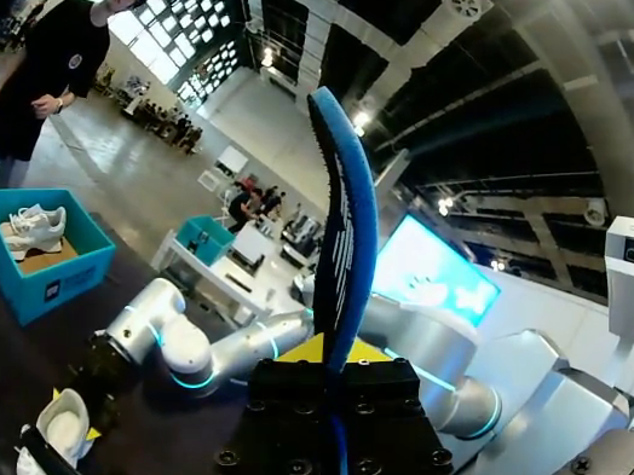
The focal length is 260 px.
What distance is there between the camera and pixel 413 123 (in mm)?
5912

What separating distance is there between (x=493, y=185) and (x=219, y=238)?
21.088ft

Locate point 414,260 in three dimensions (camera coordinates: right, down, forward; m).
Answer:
(0.733, 0.175, 1.833)

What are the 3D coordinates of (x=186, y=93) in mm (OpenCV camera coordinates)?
(-4657, -4993, 7111)

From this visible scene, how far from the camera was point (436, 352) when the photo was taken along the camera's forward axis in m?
0.27

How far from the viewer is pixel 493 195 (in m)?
5.57

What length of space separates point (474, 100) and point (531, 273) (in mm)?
5955

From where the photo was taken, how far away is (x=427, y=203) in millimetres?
7916

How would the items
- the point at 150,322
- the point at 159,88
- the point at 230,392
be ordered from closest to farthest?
the point at 150,322, the point at 230,392, the point at 159,88

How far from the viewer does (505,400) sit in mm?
315

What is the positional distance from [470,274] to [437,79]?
4612 mm

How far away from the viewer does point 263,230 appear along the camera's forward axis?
169.13 inches

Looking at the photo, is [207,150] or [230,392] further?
[207,150]

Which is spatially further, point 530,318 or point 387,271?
point 530,318

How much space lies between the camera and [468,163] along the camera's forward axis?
17.959 feet

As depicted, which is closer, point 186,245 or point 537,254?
point 186,245

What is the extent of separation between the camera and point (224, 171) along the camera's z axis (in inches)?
286.09

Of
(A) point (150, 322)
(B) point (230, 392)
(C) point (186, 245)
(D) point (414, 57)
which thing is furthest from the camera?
(D) point (414, 57)

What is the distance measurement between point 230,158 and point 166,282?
757.8 centimetres

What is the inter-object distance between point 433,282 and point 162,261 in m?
1.90

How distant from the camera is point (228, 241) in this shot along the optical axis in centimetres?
170.4

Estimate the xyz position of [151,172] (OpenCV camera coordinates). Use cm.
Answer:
(-341.3, -132.0, 434.9)

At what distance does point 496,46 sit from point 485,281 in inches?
158.87
